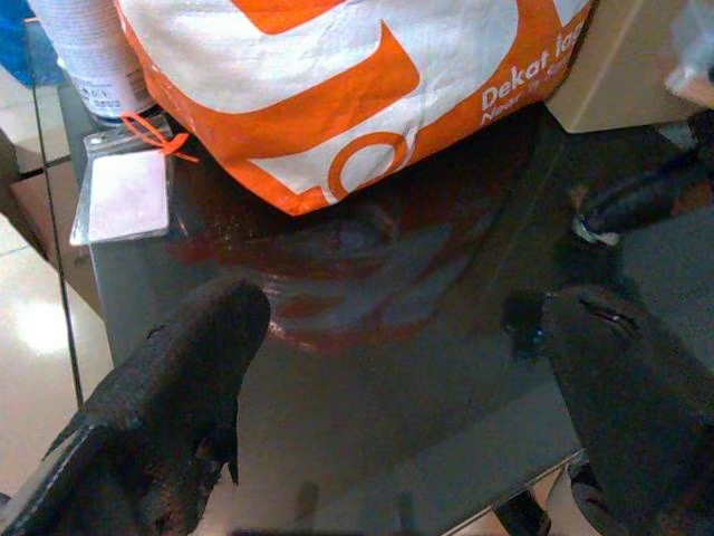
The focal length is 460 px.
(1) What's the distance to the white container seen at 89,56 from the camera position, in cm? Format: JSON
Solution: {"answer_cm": 32.5}
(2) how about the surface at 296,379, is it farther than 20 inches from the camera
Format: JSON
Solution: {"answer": false}
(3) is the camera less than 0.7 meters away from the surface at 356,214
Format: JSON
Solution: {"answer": true}
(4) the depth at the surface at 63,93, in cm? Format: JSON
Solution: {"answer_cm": 40.8}
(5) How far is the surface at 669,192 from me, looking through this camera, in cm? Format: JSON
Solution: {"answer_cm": 26.2}
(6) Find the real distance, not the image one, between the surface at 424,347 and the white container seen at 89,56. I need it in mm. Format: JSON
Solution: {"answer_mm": 312}
